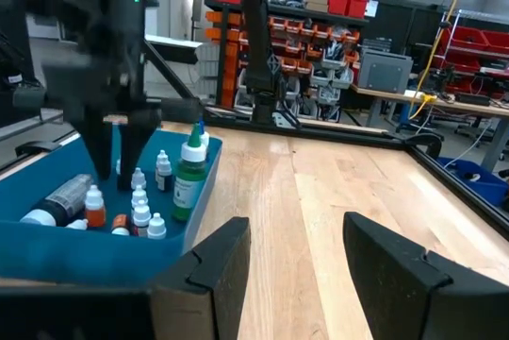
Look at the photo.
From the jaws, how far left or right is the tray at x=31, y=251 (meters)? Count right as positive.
-0.195
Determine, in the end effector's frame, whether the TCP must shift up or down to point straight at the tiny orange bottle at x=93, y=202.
down
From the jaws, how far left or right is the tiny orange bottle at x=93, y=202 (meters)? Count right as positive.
-0.192
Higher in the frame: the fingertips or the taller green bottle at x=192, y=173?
the taller green bottle at x=192, y=173
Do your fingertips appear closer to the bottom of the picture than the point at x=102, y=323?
no
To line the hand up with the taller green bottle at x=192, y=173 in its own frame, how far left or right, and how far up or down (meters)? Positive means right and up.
-0.098, -0.069
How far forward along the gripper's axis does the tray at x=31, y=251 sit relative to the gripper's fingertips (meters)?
0.102
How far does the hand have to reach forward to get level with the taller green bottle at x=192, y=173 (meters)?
0.231
